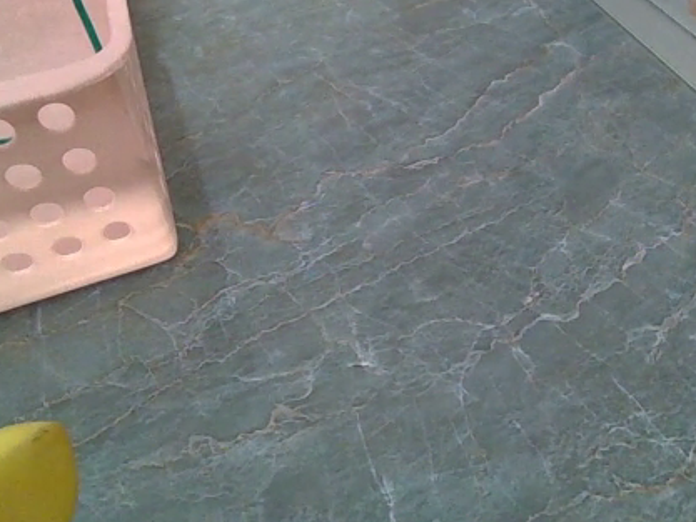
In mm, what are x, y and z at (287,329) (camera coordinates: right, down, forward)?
(-18, 21, 206)

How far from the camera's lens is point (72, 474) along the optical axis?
0.331 feet

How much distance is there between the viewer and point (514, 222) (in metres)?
0.225

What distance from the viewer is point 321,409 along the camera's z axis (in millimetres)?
187

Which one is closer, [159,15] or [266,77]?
[266,77]

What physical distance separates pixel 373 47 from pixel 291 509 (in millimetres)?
213

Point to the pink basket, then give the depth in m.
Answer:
(12,232), 0.192 m

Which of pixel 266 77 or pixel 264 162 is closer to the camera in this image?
pixel 264 162

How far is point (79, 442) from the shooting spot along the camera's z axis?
0.618ft

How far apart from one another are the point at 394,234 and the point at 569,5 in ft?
0.586

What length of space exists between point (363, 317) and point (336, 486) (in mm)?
52

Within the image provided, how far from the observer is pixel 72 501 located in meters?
0.101

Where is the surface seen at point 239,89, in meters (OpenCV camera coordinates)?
(-0.048, -0.077, 0.291)

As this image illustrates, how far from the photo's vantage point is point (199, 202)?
24.6cm

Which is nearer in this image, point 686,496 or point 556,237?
point 686,496

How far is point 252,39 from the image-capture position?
0.318 metres

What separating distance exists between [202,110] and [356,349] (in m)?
0.140

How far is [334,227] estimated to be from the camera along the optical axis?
23.1 centimetres
